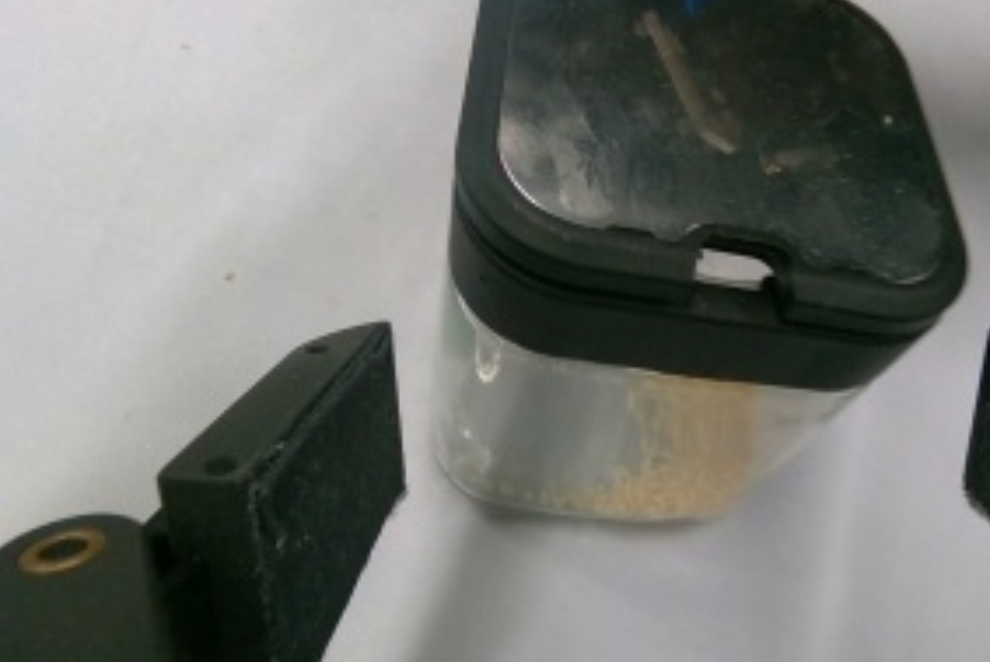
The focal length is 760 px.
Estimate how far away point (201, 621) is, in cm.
6.8
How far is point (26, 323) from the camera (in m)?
0.159
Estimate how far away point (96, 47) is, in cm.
20.1
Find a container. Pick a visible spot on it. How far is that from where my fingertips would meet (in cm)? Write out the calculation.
Where the fingertips would meet: at (676, 371), depth ≈ 11.2 cm
Container: at (708, 243), depth ≈ 10.2 cm
Ahead = object depth - fingertip depth = 10.2 - 11.2 = -1.0 cm
Right of the fingertips ≈ 0.4 cm
Down from the fingertips ≈ -1.7 cm
Straight-line distance = √(ahead² + right² + down²) = √((-1.0)² + 0.4² + (-1.7)²) = 2.0 cm
